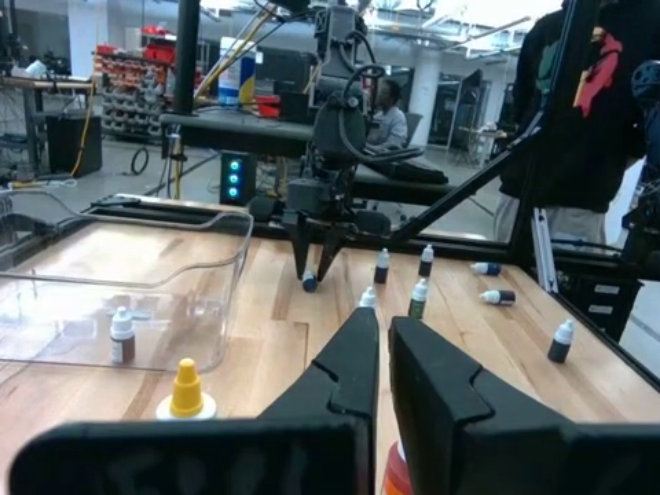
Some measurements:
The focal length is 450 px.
(1) quick check: the point at (72, 444) or the point at (457, 362) closer to cam?
Solution: The point at (72, 444)
(2) distance camera the point at (246, 145)
Solution: 81.8 centimeters
(3) Check if the point at (316, 382) is closer to camera than the point at (44, 469). Write 1 for yes and 0 for no.
Solution: 0
(4) closest to cam between the point at (76, 443) and the point at (338, 406)?
Solution: The point at (76, 443)
